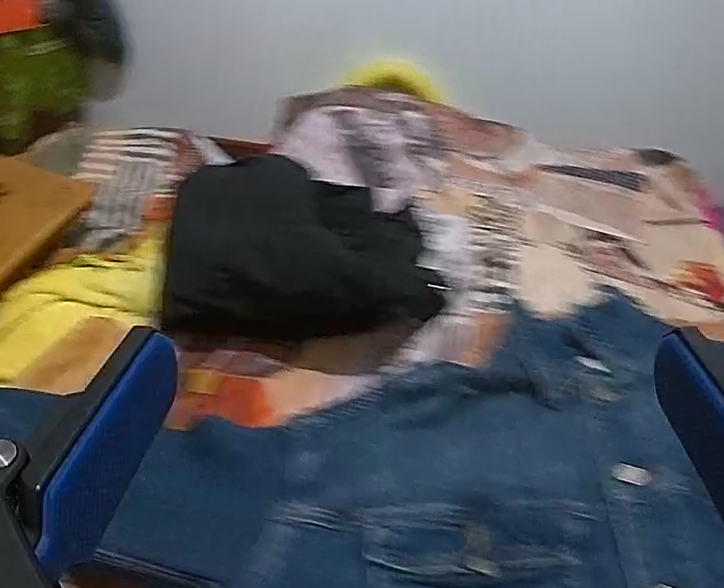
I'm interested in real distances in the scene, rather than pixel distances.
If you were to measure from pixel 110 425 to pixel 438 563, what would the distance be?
28.0 cm

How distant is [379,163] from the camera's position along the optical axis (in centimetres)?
80.3

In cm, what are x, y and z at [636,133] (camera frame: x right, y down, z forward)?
(84.9, -47.2, 158.1)

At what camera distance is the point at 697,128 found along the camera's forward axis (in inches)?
60.69

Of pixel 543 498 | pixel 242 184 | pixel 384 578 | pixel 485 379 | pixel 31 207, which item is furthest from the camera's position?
pixel 31 207

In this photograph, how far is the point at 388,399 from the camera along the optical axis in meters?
0.468

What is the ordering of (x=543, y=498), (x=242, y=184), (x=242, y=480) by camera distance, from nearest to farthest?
(x=543, y=498) → (x=242, y=480) → (x=242, y=184)

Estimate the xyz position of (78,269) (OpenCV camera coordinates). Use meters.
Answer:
(-0.289, -0.012, 0.540)

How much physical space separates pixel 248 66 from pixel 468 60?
2.164ft

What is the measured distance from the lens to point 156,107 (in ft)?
5.589

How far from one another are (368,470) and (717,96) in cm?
169.5

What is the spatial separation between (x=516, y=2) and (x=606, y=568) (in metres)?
1.502

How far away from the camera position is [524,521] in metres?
0.343

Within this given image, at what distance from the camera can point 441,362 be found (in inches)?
18.96

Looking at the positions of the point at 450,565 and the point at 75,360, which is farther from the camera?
the point at 75,360

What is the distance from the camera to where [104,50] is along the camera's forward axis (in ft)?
5.020

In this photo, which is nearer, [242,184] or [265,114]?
[242,184]

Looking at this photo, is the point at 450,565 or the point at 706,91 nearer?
the point at 450,565

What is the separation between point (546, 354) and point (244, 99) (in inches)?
57.11

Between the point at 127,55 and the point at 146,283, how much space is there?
134.9 centimetres

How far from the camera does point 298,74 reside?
160.1 centimetres

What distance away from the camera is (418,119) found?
897 millimetres

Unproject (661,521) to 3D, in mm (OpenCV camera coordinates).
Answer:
(186, 159, 319)
